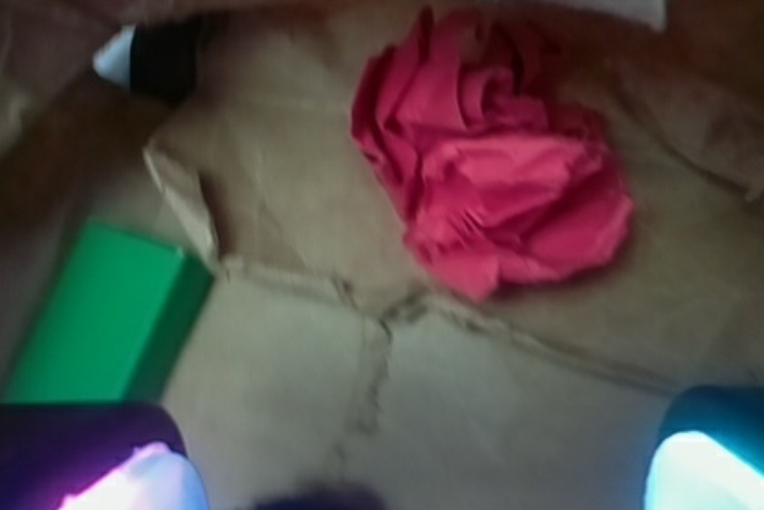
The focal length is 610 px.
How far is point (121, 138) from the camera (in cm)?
15.9
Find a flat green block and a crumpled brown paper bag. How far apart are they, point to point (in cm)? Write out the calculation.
Flat green block: at (99, 316), depth: about 13.4 cm
Crumpled brown paper bag: at (493, 369), depth: about 13.4 cm
Offset in the image plane: about 8.9 cm
Depth offset = 13.4 - 13.4 = 0.0 cm
Straight-line distance = sqrt(offset in the image plane^2 + depth offset^2) = sqrt(8.9^2 + 0.0^2) = 8.9 cm
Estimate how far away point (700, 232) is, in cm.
13.7
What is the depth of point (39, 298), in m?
0.147
